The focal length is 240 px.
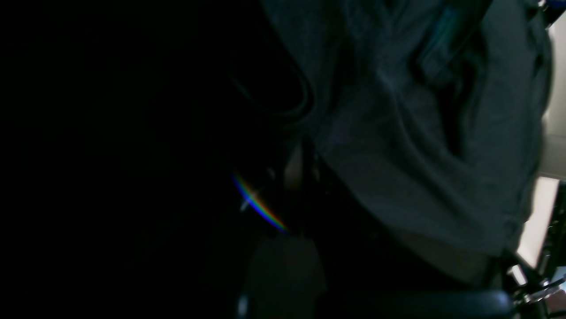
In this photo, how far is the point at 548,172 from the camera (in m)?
0.601
